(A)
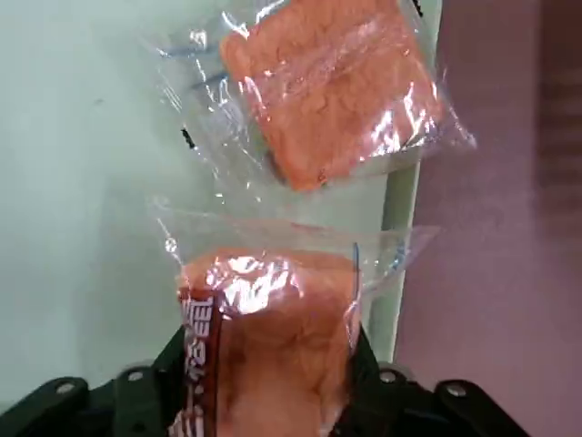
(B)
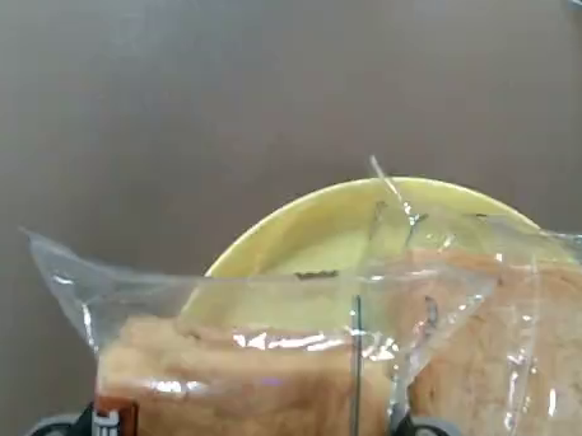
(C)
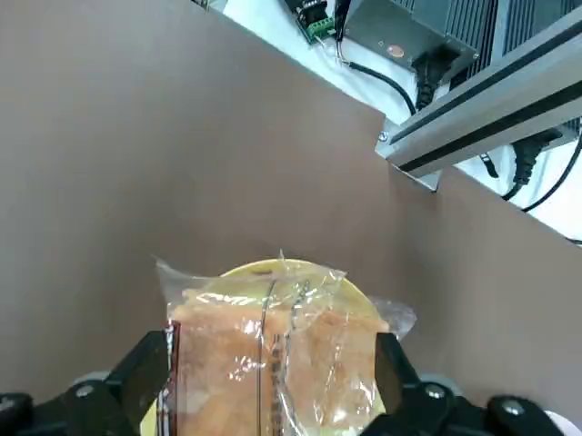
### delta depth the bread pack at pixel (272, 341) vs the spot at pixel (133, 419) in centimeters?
7.1 cm

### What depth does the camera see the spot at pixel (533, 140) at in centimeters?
35.9 cm

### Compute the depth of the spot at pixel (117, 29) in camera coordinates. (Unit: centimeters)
26.7 cm

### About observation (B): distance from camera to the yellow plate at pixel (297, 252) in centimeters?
19.5 cm

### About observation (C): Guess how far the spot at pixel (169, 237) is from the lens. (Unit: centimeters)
25.5 cm

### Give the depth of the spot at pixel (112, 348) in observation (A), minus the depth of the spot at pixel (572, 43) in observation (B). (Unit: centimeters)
-4.7 cm

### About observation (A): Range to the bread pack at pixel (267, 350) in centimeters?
11.8 cm

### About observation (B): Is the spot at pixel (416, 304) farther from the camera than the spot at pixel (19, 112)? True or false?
false

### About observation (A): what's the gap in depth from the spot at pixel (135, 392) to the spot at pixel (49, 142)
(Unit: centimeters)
8.1 cm

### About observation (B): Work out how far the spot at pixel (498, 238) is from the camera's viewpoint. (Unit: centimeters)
19.1 cm

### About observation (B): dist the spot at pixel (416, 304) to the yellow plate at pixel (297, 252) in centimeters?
5.6 cm

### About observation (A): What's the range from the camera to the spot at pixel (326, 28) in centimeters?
13.9 cm

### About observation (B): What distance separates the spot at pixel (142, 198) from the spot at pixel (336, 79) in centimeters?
9.9 cm

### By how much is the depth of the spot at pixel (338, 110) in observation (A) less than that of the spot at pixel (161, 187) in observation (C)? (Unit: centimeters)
11.6 cm

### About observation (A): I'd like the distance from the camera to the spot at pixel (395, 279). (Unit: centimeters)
19.8 cm

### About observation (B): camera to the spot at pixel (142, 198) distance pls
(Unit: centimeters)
19.8 cm

